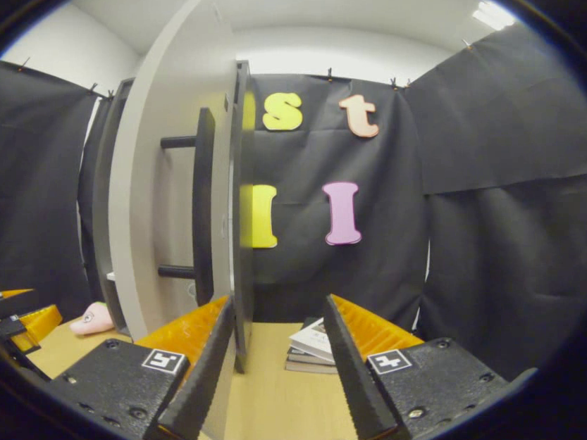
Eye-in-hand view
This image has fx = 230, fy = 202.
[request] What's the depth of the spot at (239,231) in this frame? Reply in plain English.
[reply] Looking through the camera, the spot at (239,231) is about 44.2 centimetres away.
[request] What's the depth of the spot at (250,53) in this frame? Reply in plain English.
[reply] Looking through the camera, the spot at (250,53) is about 97.2 centimetres away.
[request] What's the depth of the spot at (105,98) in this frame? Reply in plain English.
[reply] Looking through the camera, the spot at (105,98) is about 71.2 centimetres away.
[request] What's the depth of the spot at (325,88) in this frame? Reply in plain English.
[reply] Looking through the camera, the spot at (325,88) is about 97.9 centimetres away.
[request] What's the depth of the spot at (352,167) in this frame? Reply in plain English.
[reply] Looking through the camera, the spot at (352,167) is about 93.3 centimetres away.
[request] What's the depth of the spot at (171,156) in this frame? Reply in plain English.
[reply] Looking through the camera, the spot at (171,156) is about 14.5 centimetres away.
